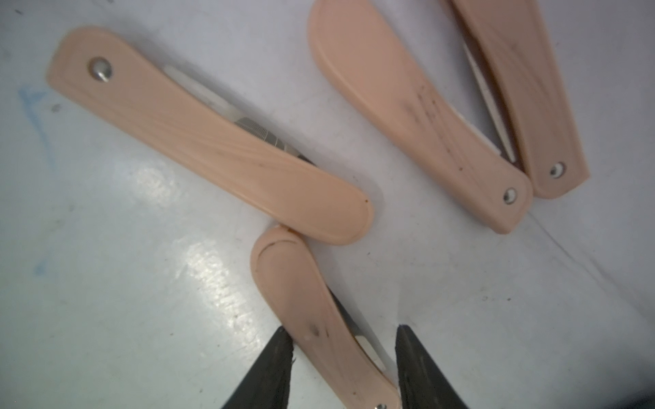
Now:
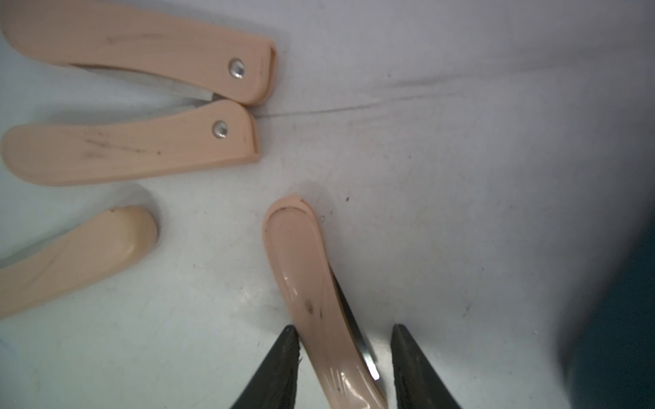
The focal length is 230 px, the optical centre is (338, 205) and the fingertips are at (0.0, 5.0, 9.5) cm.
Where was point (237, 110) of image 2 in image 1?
[530, 194]
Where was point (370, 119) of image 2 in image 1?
[562, 264]
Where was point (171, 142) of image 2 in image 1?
[475, 171]
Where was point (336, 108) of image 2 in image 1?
[556, 241]
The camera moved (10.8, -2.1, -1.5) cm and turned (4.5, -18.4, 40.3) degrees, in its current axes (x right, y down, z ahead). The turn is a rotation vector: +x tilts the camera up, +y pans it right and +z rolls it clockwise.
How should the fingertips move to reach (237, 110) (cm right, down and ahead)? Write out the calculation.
Same point in image 1: (530, 194)
Lens distortion: small
Without the rotation = (530, 194) rotated by (-4.5, 18.4, -40.3) degrees = (614, 14)
Disparity in x = 614 - 237 = 377 px
Pixels from centre = 614 - 338 = 276 px
Depth = (focal length * move right - pixels from centre * move ahead) / disparity = (230 * 10.8 - 276 * (-1.5)) / 377 = (2484 - (-414)) / 377 = 2898 / 377 = 7.7 cm
Right of the camera: about -3.4 cm
Down from the camera: about -3.0 cm
From the fingertips = (right, down, depth) - fingertips = (-3.4, -3.0, 7.7) - (0.0, 5.0, 9.5) = (-3.4, -8.0, -1.8) cm
If I closed now, would that point be between the fingertips? no
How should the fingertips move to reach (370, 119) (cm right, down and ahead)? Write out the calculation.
Same point in image 1: (562, 264)
Lens distortion: small
Without the rotation = (562, 264) rotated by (-4.5, 18.4, -40.3) degrees = (756, 37)
Disparity in x = 756 - 370 = 386 px
Pixels from centre = 756 - 338 = 418 px
Depth = (focal length * move right - pixels from centre * move ahead) / disparity = (230 * 10.8 - 418 * (-1.5)) / 386 = (2484 - (-627)) / 386 = 3111 / 386 = 8.1 cm
Right of the camera: about 1.1 cm
Down from the camera: about -2.8 cm
From the fingertips = (right, down, depth) - fingertips = (1.1, -2.8, 8.1) - (0.0, 5.0, 9.5) = (1.1, -7.8, -1.4) cm
If I closed now, would that point be between the fingertips? no
